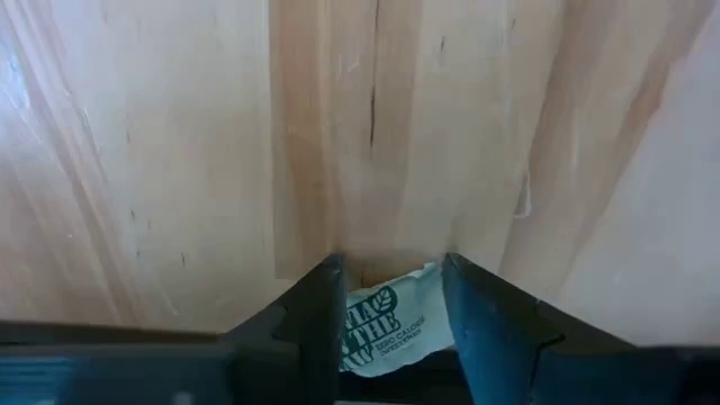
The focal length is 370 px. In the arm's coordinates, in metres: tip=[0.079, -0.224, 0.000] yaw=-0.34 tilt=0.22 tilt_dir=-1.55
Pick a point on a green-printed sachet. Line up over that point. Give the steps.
Green-printed sachet: pixel (387, 326)
Going straight down, the gripper lands at: (395, 264)
Gap right in the image ≈ -0.002 m
Gap up in the image ≈ -0.023 m
Image right, in the arm's axes = (cos(yaw), sin(yaw)) = (cos(-0.34), sin(-0.34)) = (0.943, -0.333)
Image up, in the arm's axes = (-sin(yaw), cos(yaw)) = (0.333, 0.943)
Move = gap right × image right + gap up × image up = -0.002 × (0.943, -0.333) + (-0.023) × (0.333, 0.943) = (-0.010, -0.021) m
New position = tip + move = (0.079, -0.224) + (-0.010, -0.021) = (0.069, -0.245) m
Length of the move = √((-0.010)² + (-0.021)²) = 0.023 m
Lined up before moving (within 0.02 m)? 0.023 ≥ 0.02, so no
